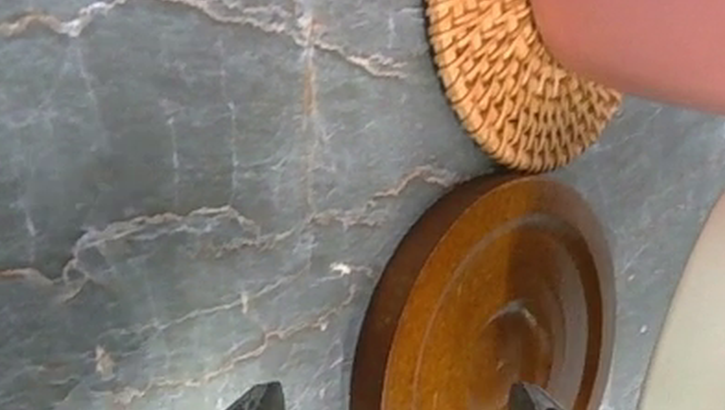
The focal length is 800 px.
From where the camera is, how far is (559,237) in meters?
0.231

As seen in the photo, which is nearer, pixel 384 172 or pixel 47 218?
pixel 47 218

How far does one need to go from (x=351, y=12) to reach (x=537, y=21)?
5.7 cm

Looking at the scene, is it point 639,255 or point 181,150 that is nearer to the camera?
point 181,150

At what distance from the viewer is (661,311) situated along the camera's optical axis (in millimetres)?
306

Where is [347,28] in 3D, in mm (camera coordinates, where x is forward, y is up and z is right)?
(180, 38, -3)

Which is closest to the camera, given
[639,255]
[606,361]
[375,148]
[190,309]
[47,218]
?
[47,218]

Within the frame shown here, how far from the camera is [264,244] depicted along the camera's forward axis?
0.170 m

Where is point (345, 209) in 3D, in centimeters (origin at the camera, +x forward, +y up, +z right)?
(18.5, -0.1, -0.4)

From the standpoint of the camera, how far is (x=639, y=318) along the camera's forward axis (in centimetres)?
29.4

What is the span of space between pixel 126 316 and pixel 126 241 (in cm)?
1.4

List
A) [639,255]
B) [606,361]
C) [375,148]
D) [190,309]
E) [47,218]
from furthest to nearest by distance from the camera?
1. [639,255]
2. [606,361]
3. [375,148]
4. [190,309]
5. [47,218]

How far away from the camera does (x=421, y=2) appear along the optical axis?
195 mm

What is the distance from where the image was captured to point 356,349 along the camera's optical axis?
192 millimetres

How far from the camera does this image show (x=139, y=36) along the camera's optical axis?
14.7 centimetres

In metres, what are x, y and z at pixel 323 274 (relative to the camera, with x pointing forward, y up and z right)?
(0.183, -0.016, -0.009)

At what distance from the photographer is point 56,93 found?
13.8 centimetres

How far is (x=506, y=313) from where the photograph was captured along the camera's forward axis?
0.218 metres

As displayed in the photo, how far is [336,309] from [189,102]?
60 millimetres

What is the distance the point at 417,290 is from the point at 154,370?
6.6cm

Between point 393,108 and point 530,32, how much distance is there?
4.9 centimetres
